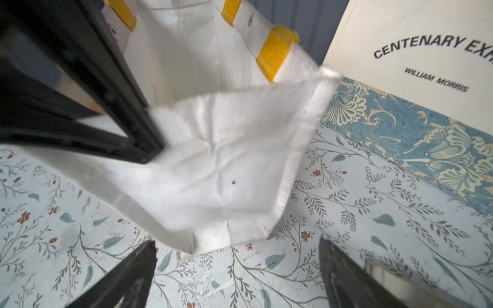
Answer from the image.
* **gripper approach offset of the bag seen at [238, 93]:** 2.8 centimeters
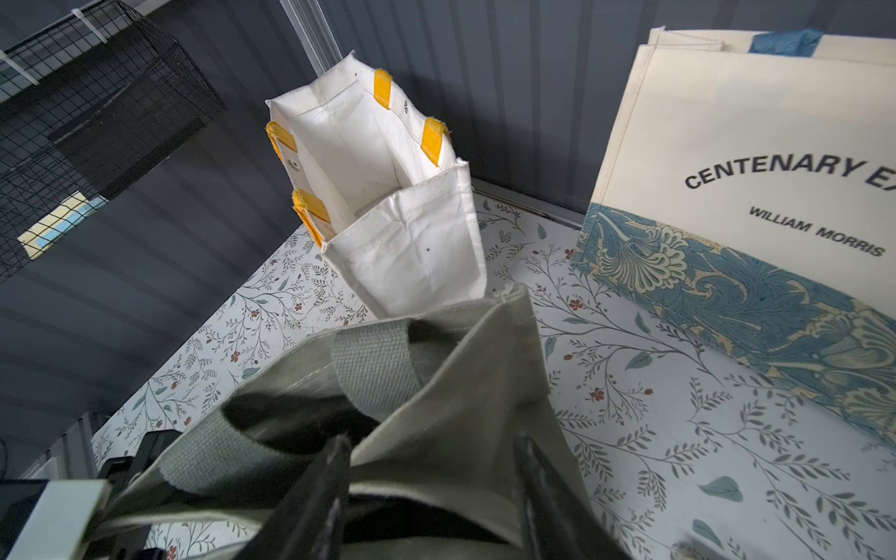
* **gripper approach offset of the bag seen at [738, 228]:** 22.3 centimeters
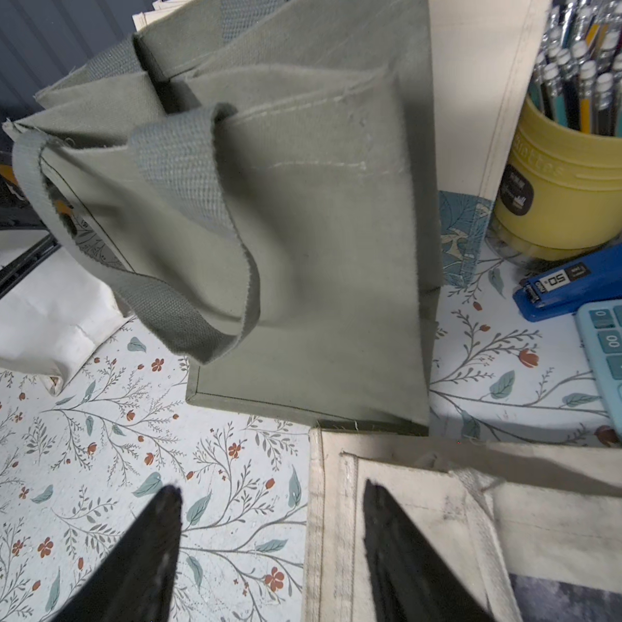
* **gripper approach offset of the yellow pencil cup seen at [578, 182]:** 21.5 centimeters
